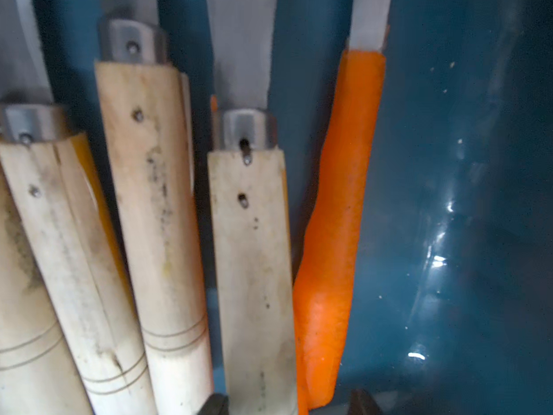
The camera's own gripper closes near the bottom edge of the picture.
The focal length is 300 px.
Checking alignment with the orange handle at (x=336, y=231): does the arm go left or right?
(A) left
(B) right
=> B
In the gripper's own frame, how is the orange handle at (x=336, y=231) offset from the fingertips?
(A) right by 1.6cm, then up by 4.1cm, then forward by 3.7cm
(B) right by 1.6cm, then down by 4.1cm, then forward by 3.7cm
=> A
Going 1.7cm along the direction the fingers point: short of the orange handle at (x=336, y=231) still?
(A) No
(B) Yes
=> B
